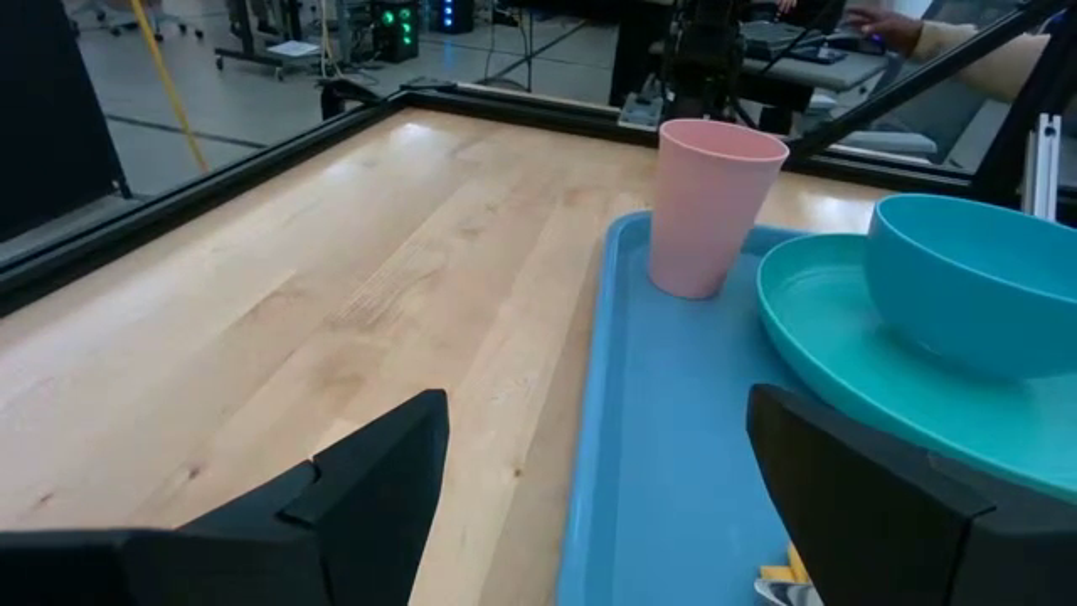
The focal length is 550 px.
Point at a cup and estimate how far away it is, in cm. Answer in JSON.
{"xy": [712, 206], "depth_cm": 35.6}
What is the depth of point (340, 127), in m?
0.594
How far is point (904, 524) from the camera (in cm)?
6.7
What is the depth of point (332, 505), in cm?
6.3
